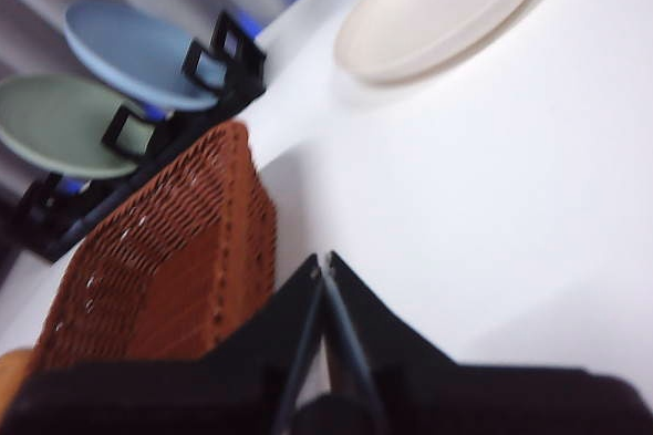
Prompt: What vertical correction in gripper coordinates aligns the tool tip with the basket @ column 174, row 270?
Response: down: 0.156m

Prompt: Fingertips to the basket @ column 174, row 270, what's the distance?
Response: approximately 0.323m

